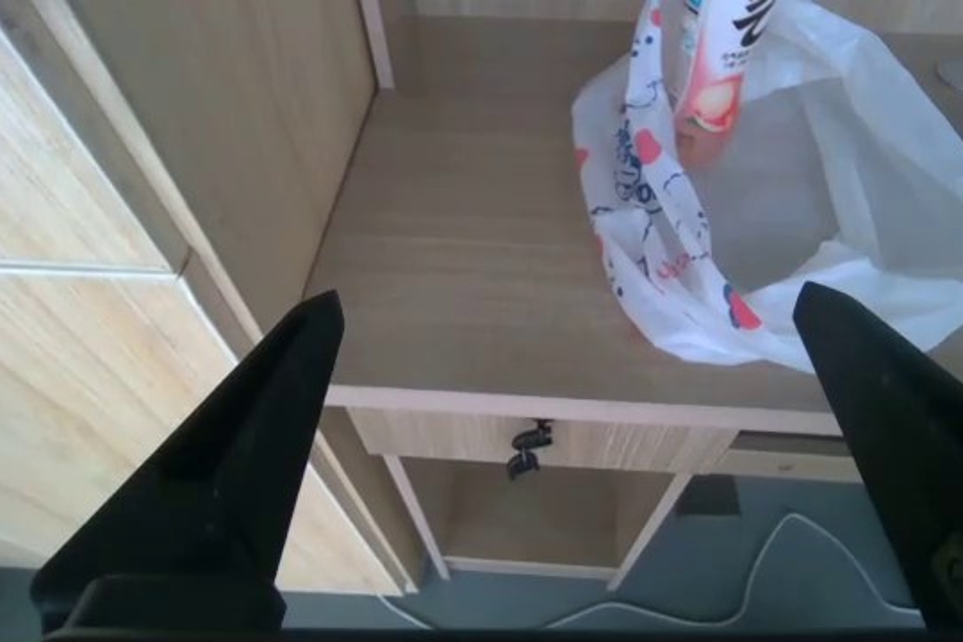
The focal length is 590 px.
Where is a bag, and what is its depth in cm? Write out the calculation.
Position in the image: (846, 202)
Edge pixels: (617, 296), (916, 85)
Span in the image = √((916 - 617)² + (296 - 85)²) = 366 px
Actual span ≈ 26.2 cm
Depth = focal length × actual span / span in the image = 590 × 26.2 / 366 = 42.2 cm
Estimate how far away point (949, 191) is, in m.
0.391
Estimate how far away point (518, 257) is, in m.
0.433
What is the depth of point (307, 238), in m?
0.416
